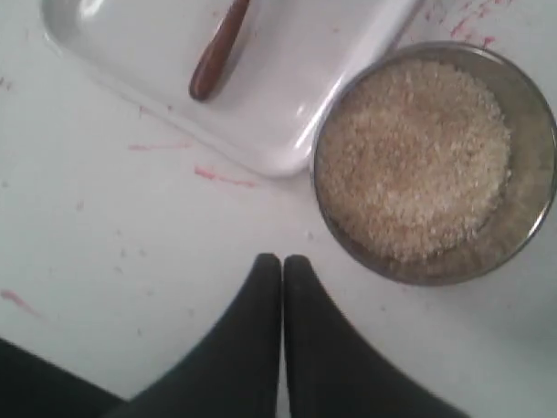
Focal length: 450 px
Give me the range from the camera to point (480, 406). Measured from the camera, point (480, 406) is 0.336m away.
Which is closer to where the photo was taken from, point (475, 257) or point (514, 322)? Comparing how far point (475, 257) and point (514, 322) are from the camera, the nearer is point (475, 257).
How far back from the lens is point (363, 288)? From where the picture was taken, point (363, 288) is about 0.317m away.
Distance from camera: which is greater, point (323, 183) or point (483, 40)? Comparing point (483, 40) and point (323, 183), the more distant object is point (483, 40).
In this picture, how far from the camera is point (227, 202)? Looking through the camera, point (227, 202) is about 0.302m away.
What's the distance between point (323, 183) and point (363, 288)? Point (363, 288) lies at a distance from point (323, 183) of about 0.099m.
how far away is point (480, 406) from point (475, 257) The segment joining point (475, 257) and point (480, 406) has a length of 0.140m.
